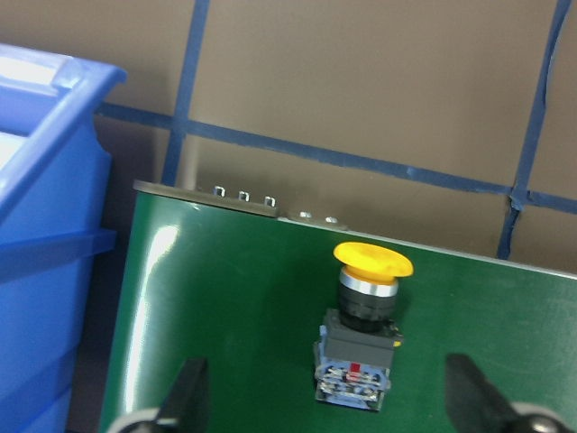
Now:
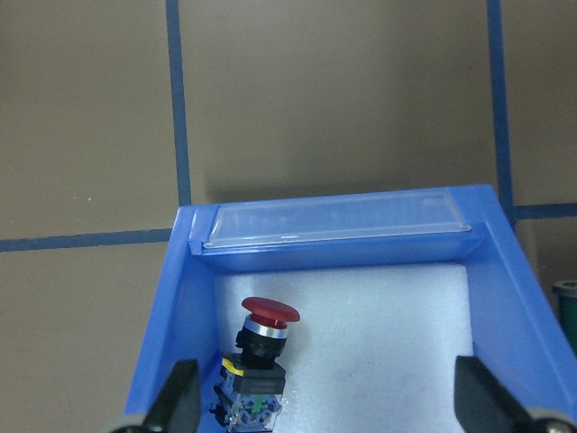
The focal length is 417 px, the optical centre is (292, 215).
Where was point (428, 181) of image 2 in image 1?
hidden
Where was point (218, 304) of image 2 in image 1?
out of view
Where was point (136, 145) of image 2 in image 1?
out of view
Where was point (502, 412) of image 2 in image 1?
on the gripper
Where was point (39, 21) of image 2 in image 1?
out of view
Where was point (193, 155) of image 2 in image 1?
out of view
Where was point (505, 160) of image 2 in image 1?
[190, 70]
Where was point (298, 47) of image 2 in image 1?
out of view
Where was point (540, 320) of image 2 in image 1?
[20, 168]
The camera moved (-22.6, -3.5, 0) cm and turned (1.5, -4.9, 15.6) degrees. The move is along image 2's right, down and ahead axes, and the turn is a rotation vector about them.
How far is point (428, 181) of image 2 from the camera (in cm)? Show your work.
Same point in image 1: hidden, so can't triangulate
Depth ≈ 30.8 cm
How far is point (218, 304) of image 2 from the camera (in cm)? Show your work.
Same point in image 1: out of view, so can't triangulate
Depth ≈ 29.6 cm
